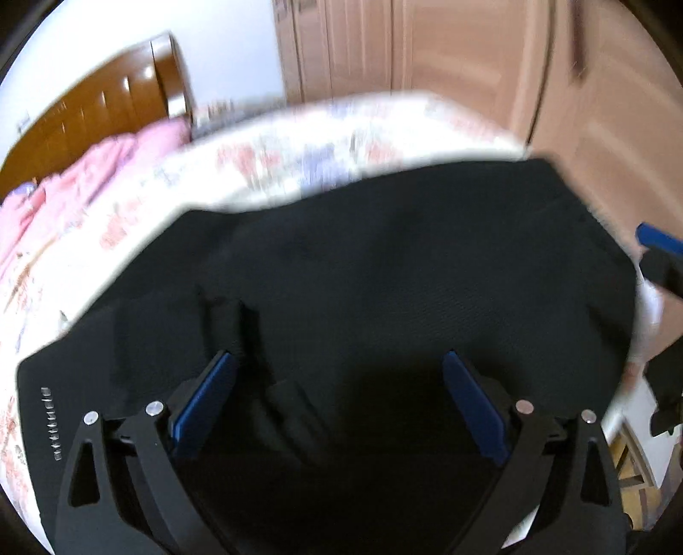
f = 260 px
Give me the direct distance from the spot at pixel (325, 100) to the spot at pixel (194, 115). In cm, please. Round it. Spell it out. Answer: eighty-nine centimetres
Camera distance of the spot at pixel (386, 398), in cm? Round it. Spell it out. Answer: thirteen centimetres
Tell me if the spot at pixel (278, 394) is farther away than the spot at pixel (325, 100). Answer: nope
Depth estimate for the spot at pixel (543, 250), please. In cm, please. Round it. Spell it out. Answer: sixteen centimetres
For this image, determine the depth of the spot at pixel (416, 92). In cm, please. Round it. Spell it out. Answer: forty-eight centimetres
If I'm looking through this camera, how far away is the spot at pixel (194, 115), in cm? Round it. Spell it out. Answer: one hundred nineteen centimetres
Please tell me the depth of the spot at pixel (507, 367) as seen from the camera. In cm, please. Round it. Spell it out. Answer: thirteen centimetres
